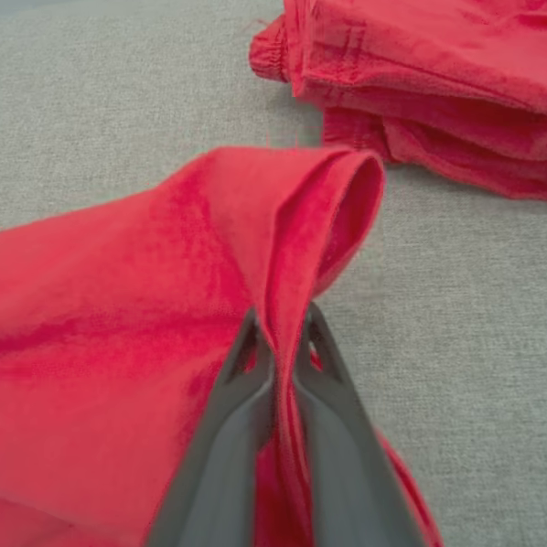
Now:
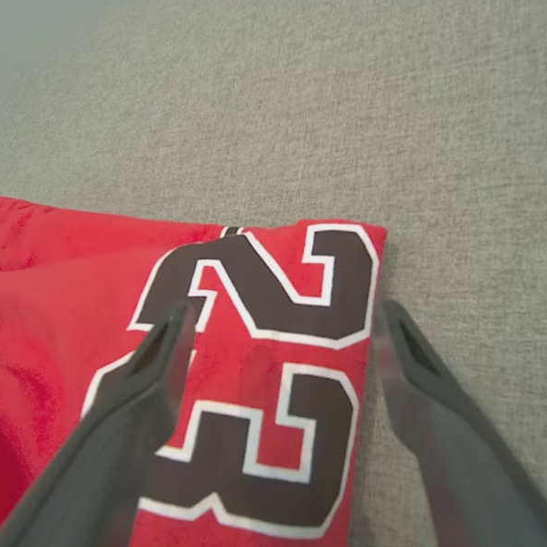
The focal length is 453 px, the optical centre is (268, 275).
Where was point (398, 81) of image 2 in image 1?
out of view
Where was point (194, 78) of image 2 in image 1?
out of view
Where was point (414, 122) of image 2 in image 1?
out of view
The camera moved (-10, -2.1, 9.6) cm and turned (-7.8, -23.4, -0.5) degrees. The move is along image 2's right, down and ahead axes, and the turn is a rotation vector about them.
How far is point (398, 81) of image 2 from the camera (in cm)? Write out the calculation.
Same point in image 1: out of view, so can't triangulate
Depth by eye: about 17.1 cm
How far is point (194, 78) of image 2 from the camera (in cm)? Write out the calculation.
Same point in image 1: out of view, so can't triangulate
Depth by eye: about 23.9 cm
